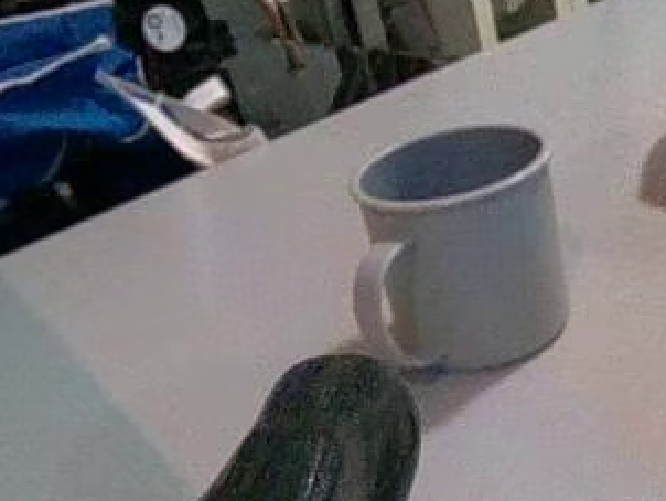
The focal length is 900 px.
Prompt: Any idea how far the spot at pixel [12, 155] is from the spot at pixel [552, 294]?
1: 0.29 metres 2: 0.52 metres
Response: 2

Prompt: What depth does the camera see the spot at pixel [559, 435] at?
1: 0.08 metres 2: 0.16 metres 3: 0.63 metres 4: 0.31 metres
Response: 4

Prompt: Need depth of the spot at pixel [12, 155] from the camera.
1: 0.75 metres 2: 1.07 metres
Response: 1

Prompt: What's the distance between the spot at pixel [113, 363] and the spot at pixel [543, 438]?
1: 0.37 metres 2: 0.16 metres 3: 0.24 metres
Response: 3

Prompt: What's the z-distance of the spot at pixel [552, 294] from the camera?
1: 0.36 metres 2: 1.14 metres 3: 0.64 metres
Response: 1

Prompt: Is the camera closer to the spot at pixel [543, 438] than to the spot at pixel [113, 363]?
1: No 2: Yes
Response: 2

